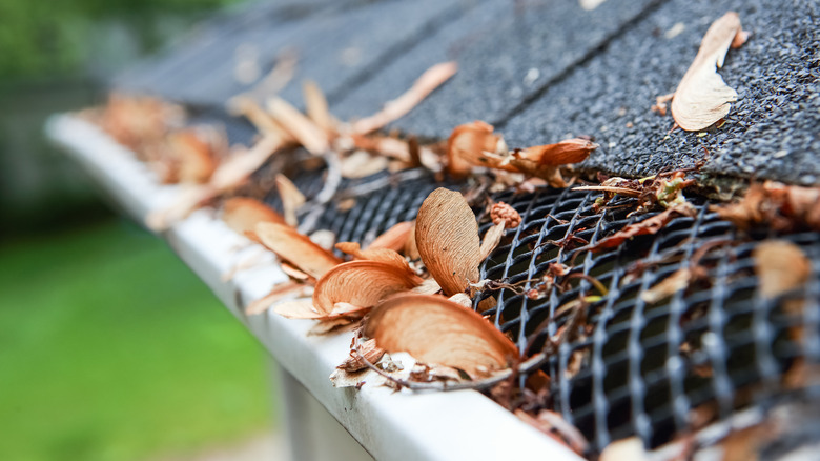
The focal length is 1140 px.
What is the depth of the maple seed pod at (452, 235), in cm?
30.4
